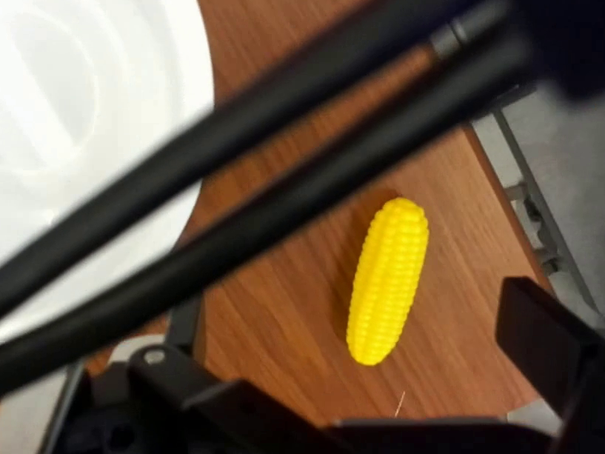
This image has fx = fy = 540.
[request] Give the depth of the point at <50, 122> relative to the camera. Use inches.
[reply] Maybe 10.7 in.
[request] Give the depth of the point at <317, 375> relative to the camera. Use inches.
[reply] Maybe 12.3 in.
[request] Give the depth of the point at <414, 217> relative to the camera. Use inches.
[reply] Maybe 10.6 in.
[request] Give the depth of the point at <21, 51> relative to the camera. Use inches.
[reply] Maybe 10.3 in.
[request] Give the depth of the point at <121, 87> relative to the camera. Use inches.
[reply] Maybe 10.4 in.
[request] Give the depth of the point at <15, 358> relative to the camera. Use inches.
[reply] Maybe 2.8 in.
